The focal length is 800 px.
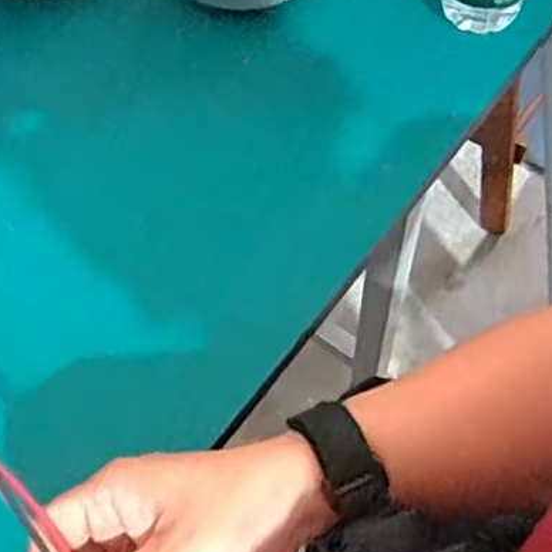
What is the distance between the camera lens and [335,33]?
1.955 ft

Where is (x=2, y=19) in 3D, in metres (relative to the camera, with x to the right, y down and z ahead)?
(-0.213, -0.200, 0.597)

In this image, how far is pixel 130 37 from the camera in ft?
1.901

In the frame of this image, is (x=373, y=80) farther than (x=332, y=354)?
No

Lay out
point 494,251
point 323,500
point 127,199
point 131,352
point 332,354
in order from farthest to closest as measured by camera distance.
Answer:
point 494,251
point 332,354
point 127,199
point 131,352
point 323,500

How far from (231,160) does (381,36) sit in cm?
15.8

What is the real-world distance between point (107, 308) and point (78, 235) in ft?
0.198

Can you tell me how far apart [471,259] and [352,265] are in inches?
34.03

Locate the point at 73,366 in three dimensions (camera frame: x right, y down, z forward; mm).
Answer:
(-120, 51, 483)

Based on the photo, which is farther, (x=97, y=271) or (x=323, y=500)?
(x=97, y=271)

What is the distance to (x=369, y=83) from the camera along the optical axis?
0.580 m

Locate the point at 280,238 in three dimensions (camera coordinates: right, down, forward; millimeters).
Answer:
(3, -27, 541)

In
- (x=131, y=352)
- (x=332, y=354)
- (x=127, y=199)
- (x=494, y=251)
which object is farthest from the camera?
(x=494, y=251)

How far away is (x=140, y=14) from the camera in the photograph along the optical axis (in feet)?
1.918

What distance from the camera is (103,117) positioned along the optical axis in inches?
22.32

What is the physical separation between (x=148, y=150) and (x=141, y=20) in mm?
106

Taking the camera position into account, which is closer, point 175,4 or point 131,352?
point 131,352

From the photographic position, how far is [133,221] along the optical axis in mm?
542

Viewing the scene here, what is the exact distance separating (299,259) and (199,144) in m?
0.113

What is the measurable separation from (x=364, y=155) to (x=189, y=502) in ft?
0.988

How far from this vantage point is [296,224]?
0.546 m

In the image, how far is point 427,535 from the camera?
35.3cm

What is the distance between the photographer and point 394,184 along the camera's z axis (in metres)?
0.556
